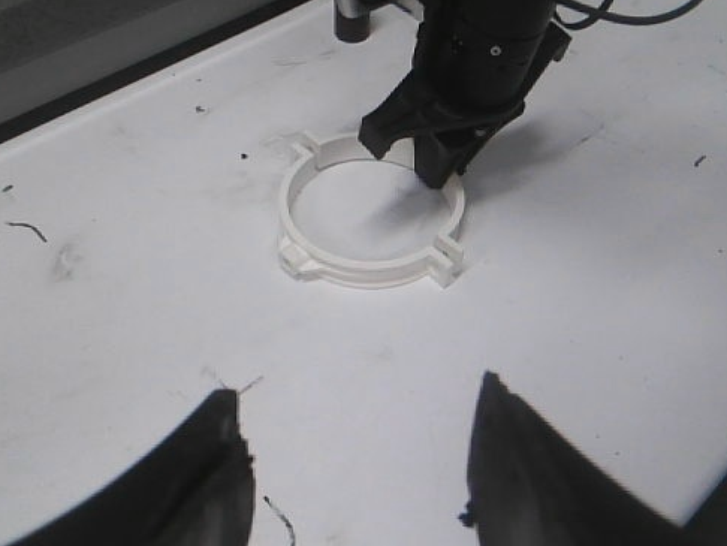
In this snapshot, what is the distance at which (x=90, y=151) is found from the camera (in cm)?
52.7

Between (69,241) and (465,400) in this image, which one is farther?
(69,241)

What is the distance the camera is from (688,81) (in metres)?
0.59

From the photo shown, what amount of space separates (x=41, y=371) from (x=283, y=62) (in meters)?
0.32

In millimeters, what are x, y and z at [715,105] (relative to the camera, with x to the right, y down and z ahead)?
(276, -131, 577)

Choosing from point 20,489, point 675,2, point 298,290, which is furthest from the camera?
point 675,2

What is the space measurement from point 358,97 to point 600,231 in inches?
8.40

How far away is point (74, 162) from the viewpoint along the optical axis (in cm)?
52.0

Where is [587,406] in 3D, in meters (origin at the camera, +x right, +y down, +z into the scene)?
(0.124, 0.074, 0.409)

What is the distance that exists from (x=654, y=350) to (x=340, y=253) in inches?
7.85

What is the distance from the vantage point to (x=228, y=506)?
0.10 meters

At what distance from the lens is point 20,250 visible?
1.538 feet

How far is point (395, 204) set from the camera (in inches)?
19.82

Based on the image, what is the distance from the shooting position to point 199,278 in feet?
1.50

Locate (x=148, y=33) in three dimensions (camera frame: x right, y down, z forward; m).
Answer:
(-0.165, -0.184, 0.569)

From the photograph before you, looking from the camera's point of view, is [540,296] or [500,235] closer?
[540,296]

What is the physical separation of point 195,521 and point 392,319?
1.170 ft

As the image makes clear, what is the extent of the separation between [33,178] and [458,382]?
321 mm

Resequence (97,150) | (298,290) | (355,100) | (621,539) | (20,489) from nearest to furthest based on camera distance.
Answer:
(621,539)
(20,489)
(298,290)
(97,150)
(355,100)

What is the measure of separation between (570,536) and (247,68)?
0.56 meters

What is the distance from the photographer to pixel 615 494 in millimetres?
86

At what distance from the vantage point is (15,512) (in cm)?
36.5
